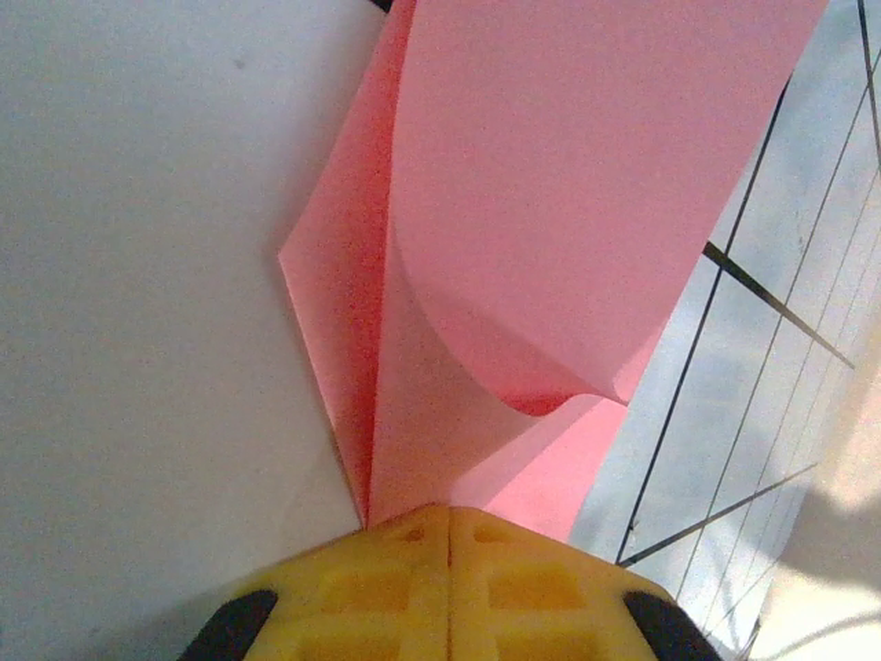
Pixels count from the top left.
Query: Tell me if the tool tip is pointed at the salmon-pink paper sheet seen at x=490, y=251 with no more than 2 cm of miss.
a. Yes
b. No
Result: b
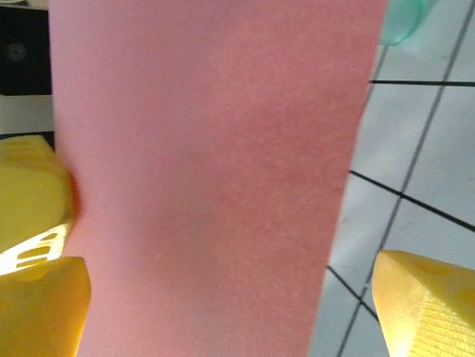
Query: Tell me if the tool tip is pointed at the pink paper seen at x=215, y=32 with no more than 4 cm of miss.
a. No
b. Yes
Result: a
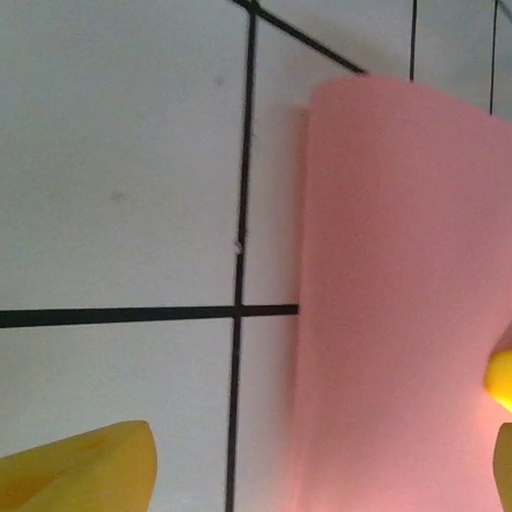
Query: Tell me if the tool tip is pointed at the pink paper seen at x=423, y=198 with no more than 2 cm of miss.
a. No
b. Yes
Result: a
